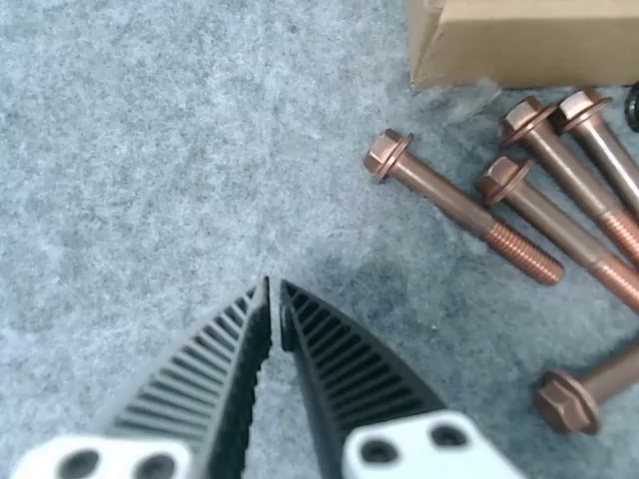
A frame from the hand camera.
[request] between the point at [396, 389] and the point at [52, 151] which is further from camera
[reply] The point at [52, 151].
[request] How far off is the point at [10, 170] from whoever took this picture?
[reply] 16.0 cm.
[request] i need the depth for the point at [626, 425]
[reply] 13.4 cm.
